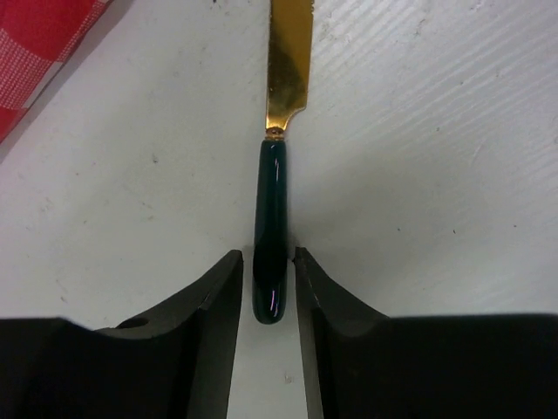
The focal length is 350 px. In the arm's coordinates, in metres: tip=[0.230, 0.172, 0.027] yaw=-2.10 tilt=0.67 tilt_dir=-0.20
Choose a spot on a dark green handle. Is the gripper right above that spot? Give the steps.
Dark green handle: pixel (270, 237)
Going straight down, the gripper lands at: (268, 256)
Gap right in the picture ≈ 0.002 m
Gap up in the picture ≈ 0.009 m
Picture right, in the arm's axes = (cos(yaw), sin(yaw)) = (cos(-2.10), sin(-2.10)) = (-0.505, -0.863)
Picture up, in the arm's axes = (-sin(yaw), cos(yaw)) = (0.863, -0.505)
Move = gap right * picture right + gap up * picture up = 0.002 * (-0.505, -0.863) + 0.009 * (0.863, -0.505) = (0.007, -0.006) m
New position = tip + move = (0.230, 0.172) + (0.007, -0.006) = (0.237, 0.166) m
Distance to move = sqrt(0.007^2 + (-0.006)^2) = 0.009 m
Lined up (within 0.02 m)? 0.009 < 0.02, so yes
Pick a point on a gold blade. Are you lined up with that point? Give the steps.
Gold blade: pixel (291, 17)
Going straight down, the gripper lands at: (268, 256)
Gap right in the picture ≈ 0.011 m
Gap up in the picture ≈ 0.092 m
Picture right, in the arm's axes = (cos(yaw), sin(yaw)) = (cos(-2.10), sin(-2.10)) = (-0.505, -0.863)
Picture up, in the arm's axes = (-sin(yaw), cos(yaw)) = (0.863, -0.505)
Move = gap right * picture right + gap up * picture up = 0.011 * (-0.505, -0.863) + 0.092 * (0.863, -0.505) = (0.074, -0.056) m
New position = tip + move = (0.230, 0.172) + (0.074, -0.056) = (0.304, 0.116) m
Distance to move = sqrt(0.074^2 + (-0.056)^2) = 0.093 m
Lined up (within 0.02 m)? 0.093 >= 0.02, so no
